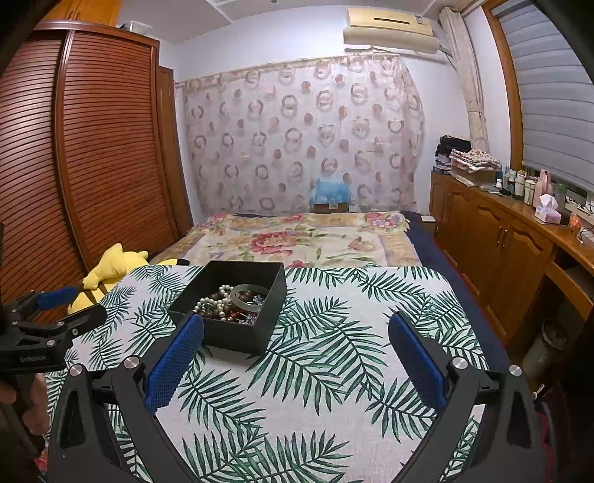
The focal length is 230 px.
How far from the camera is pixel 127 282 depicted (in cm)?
42.5

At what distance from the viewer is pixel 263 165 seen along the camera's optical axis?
2056 millimetres

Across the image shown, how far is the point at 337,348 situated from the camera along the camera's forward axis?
254mm

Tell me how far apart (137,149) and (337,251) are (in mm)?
1227

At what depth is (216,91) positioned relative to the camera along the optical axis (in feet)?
5.729

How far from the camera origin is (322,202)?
2.028m

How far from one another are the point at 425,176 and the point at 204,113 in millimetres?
2262

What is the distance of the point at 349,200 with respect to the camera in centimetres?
202.3

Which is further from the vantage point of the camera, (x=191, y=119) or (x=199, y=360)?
(x=191, y=119)

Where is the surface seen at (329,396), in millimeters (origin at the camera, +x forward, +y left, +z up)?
(199, -34, -149)

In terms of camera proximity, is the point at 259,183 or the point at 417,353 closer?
the point at 417,353

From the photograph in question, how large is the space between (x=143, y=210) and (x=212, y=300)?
1.097 meters

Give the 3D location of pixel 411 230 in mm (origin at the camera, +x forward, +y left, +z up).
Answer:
(1204, -670, 120)

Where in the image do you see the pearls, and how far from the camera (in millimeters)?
(215, 301), 317 millimeters

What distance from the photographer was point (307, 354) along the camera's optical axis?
9.91 inches

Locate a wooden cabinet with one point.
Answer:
(506, 238)

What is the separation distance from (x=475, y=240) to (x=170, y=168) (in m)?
2.101

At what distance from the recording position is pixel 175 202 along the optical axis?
1.368 metres
